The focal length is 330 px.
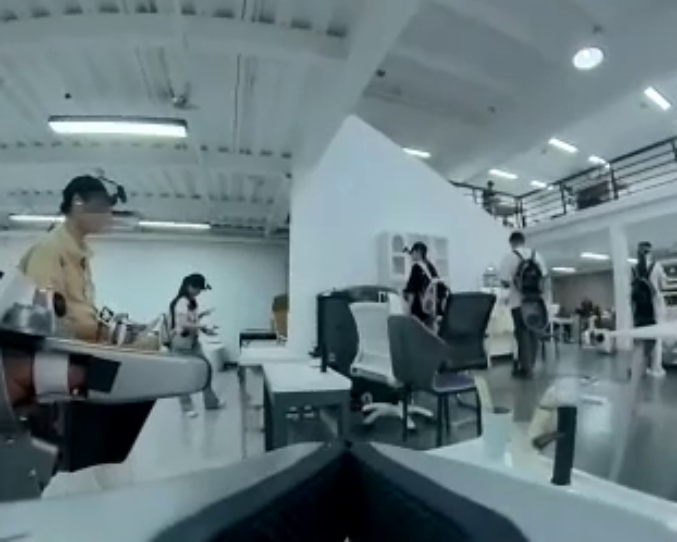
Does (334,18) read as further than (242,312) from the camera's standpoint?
No

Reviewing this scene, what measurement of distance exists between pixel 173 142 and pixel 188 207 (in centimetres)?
154.0

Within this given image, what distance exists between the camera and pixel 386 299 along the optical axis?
2832mm

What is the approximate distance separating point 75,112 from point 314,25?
7.586ft

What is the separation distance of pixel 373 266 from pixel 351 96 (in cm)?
225.3

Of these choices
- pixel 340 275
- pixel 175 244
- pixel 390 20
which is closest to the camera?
pixel 390 20

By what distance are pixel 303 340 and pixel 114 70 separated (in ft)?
9.112

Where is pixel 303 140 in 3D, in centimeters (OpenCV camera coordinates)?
(-33.7, -125.5, 305.3)

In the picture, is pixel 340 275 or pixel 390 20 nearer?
pixel 390 20

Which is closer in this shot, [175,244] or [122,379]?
[122,379]

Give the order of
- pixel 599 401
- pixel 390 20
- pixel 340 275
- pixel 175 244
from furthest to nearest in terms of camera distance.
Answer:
pixel 175 244, pixel 340 275, pixel 599 401, pixel 390 20

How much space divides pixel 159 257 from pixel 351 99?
12.035ft

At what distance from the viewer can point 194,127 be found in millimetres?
2939

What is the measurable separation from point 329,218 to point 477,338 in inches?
85.22

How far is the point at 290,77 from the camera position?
2.334 metres

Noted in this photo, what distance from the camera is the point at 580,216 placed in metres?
5.213

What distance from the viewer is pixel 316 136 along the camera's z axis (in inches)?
108.22

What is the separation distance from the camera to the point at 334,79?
2096mm

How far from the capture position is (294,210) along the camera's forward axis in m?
3.287

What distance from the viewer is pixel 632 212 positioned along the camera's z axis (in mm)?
4381

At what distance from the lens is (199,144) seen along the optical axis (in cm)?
326.0

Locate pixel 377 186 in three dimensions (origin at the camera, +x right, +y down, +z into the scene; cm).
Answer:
(51.4, -112.6, 427.3)

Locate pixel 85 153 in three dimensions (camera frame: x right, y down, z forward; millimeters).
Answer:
(-2712, -1272, 2971)
